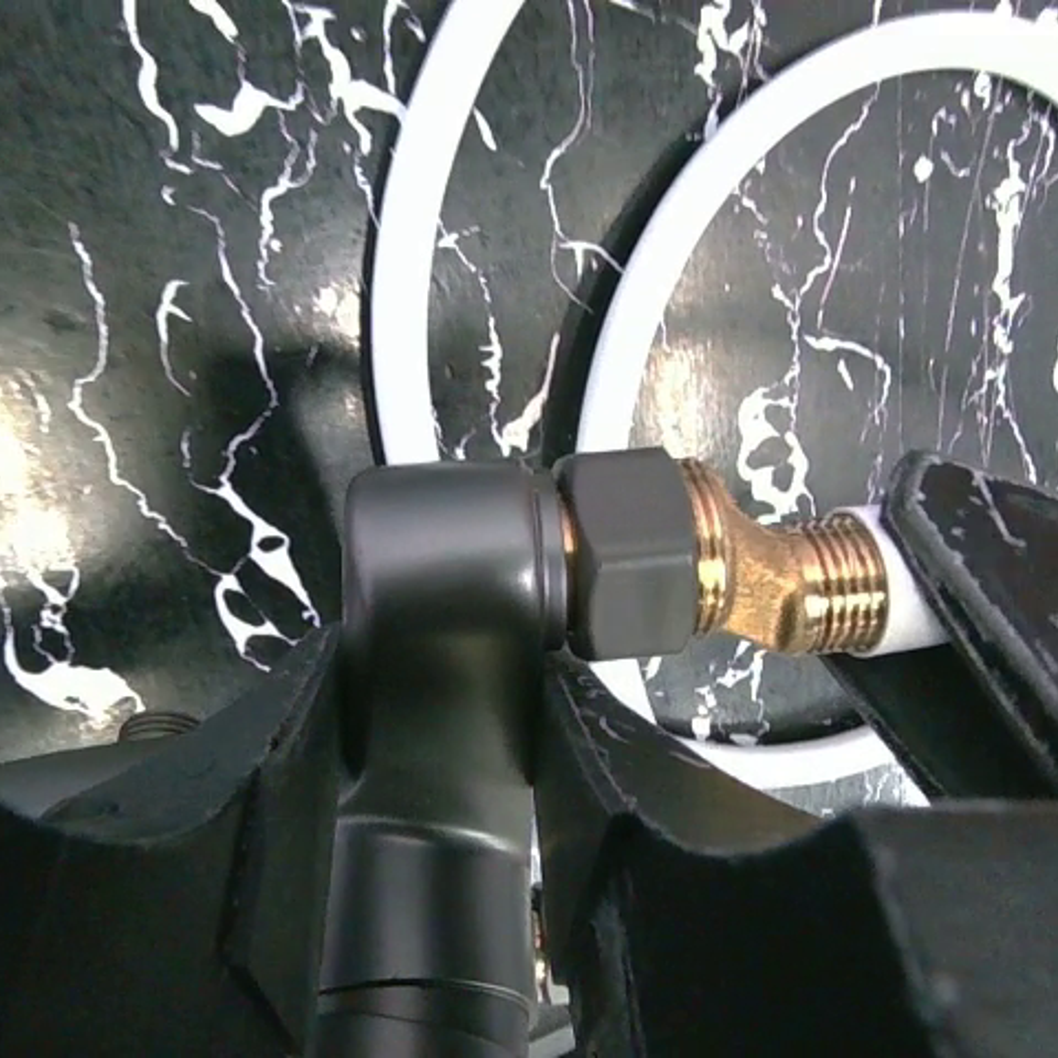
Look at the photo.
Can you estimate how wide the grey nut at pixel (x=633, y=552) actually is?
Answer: ~0.6 inches
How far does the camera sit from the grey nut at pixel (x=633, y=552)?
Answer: ~4.1 inches
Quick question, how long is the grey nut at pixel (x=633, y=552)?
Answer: ~1.0 inches
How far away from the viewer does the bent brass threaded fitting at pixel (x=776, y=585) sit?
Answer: ~4.5 inches
